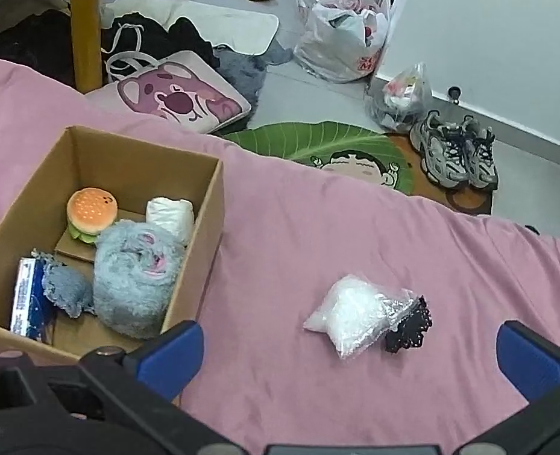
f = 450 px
Input: Give an estimate of the distance between the pink cushion at (175,99) and the green mat at (332,146). Give it in m.
Output: 0.429
Input: Give an estimate of the distance between the cardboard box at (199,238) and the burger toy at (91,213). Give it in m.
Output: 0.122
Input: Give an estimate of the distance between the blue packet at (27,298) and point (90,183). Give it in m.
Output: 0.142
Input: Give an estimate of the distance between the pink bedspread at (357,238) and the grey fluffy plush at (137,285). Give it in m.
Output: 0.229
Input: Give an estimate of the distance between point (411,61) and point (477,56). Give it in m.
Output: 0.207
